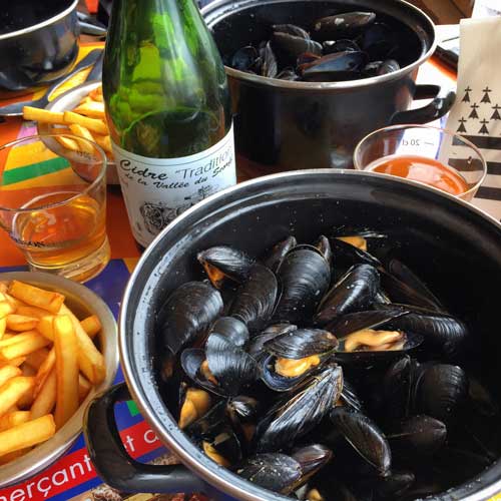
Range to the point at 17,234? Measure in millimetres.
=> ~513 millimetres
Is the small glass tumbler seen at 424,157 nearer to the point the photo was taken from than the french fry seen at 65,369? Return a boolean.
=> False
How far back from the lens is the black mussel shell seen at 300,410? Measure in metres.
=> ~0.388 metres
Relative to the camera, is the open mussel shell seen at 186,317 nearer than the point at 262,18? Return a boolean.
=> True
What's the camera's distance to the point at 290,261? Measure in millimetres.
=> ~449 millimetres
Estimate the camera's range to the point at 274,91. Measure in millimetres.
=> ~511 millimetres
